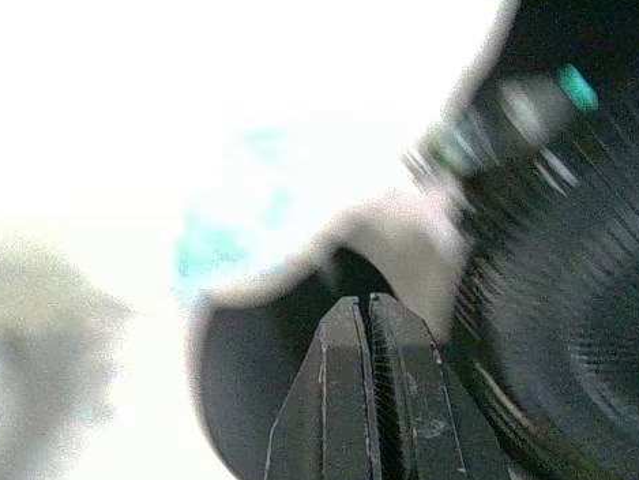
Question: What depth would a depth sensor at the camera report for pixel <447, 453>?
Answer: Approx. 70mm.

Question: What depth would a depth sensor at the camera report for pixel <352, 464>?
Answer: Approx. 69mm.

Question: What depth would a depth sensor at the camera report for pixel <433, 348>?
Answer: Approx. 88mm.

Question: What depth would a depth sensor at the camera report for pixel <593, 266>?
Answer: Approx. 373mm.

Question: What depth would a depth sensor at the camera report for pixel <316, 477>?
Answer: Approx. 69mm.

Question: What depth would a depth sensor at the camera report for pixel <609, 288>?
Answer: Approx. 377mm.

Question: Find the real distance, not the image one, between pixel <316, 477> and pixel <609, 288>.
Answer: Approx. 366mm.

